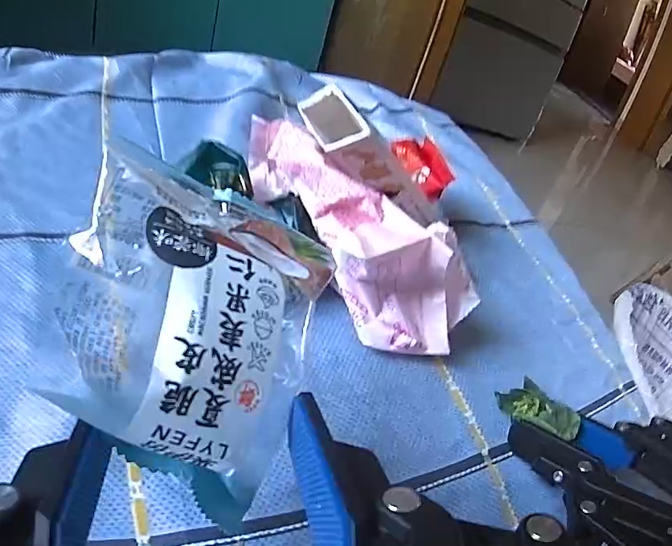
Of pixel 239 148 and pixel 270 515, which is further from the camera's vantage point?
pixel 239 148

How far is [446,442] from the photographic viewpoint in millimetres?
220

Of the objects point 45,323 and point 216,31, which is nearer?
point 45,323

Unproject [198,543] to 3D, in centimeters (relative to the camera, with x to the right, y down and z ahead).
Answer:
(-4.3, 9.5, 14.9)

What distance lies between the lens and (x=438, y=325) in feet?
0.759

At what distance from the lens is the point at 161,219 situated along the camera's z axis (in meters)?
0.103

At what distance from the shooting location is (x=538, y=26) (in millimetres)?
1767

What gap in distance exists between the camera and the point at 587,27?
159.08 inches

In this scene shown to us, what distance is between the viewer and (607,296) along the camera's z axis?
4.839 ft

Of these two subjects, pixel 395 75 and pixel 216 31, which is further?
pixel 216 31

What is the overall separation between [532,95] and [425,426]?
218.0 centimetres

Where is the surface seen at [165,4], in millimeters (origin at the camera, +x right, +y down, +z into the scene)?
(-526, -934, 1448)

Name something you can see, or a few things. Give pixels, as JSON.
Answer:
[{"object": "clear snack wrapper", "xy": [193, 346]}]

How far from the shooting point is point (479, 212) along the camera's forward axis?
396 millimetres

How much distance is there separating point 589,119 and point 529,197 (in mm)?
2453

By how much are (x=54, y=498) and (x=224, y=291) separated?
0.185 feet

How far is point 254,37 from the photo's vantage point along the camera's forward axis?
1.653 meters

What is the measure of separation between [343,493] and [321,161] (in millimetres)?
138
